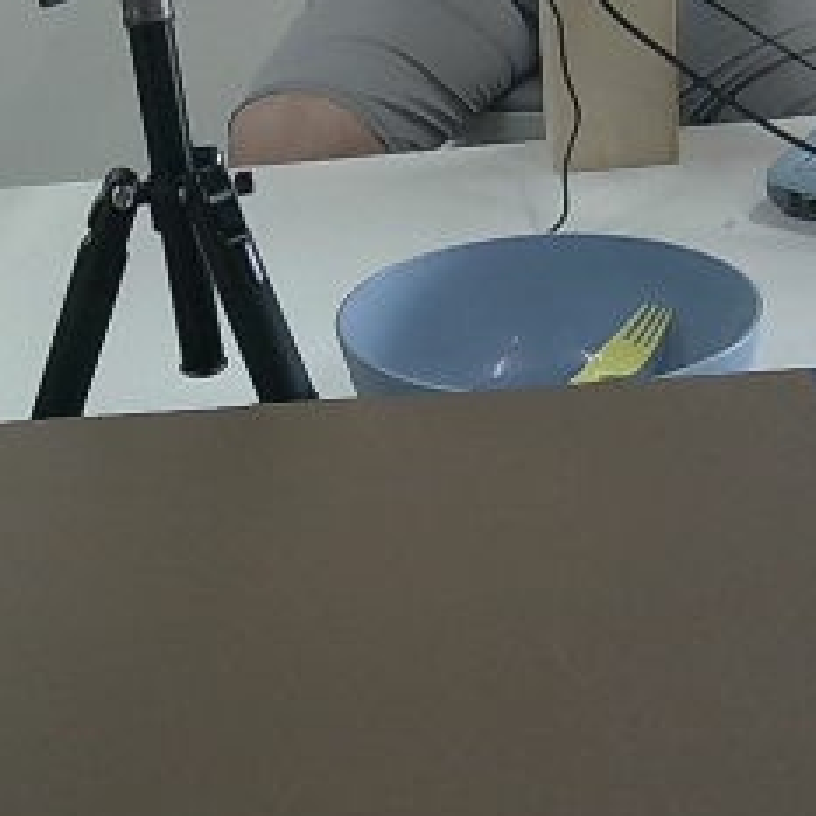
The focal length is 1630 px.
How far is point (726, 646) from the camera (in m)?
0.493
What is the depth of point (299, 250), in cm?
114.8
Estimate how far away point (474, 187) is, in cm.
123.1
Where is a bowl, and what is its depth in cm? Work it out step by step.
Location: (492, 313)
Edge pixels: (337, 323), (756, 297)
Size in pixels = √((756 - 337)² + (323 - 297)²) = 420 px
Real size ≈ 19.6 cm
Depth = focal length · real size / size in pixels = 1630 · 19.6 / 420 = 76.1 cm
